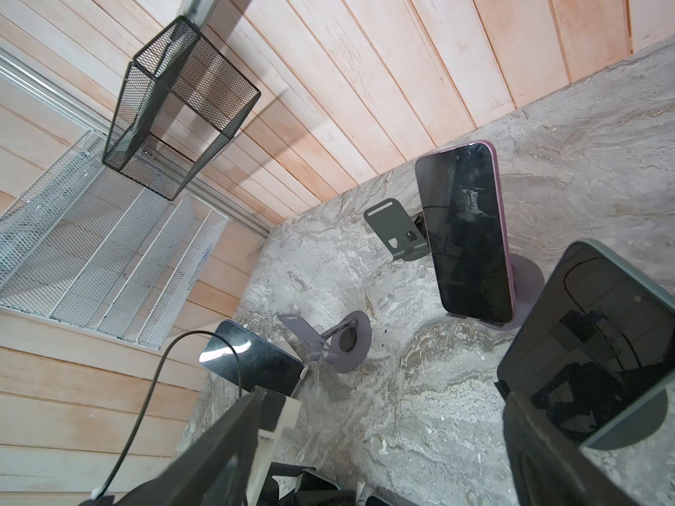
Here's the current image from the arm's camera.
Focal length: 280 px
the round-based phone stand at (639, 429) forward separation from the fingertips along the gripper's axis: 6 cm
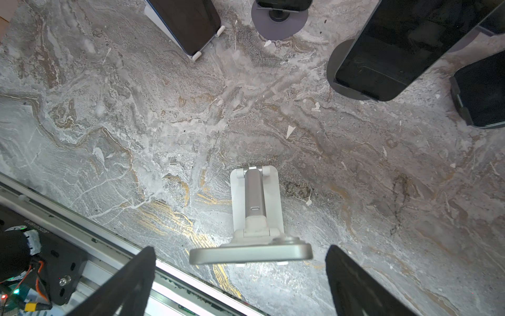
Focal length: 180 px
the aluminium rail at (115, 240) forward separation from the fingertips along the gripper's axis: 12 cm
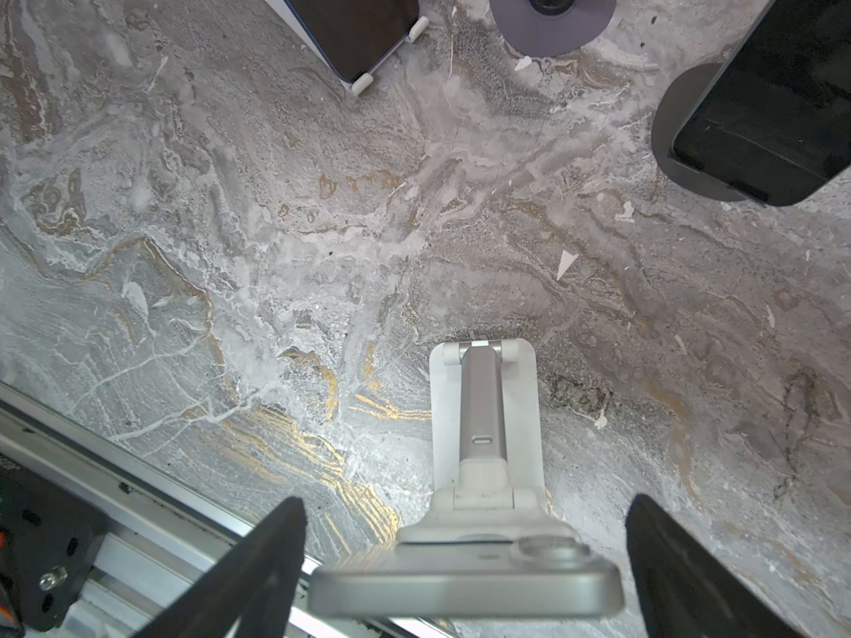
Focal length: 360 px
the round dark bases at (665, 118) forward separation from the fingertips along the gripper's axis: 20 cm
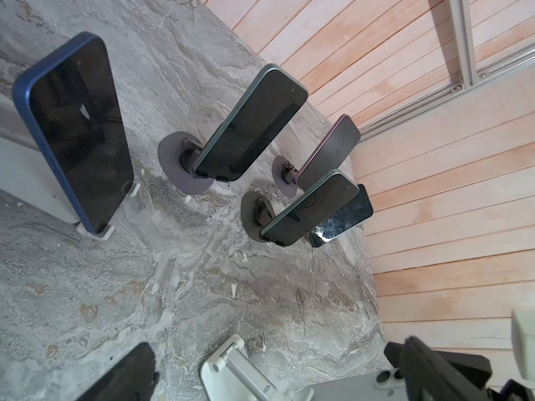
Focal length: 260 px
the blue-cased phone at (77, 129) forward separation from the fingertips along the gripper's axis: 11 cm
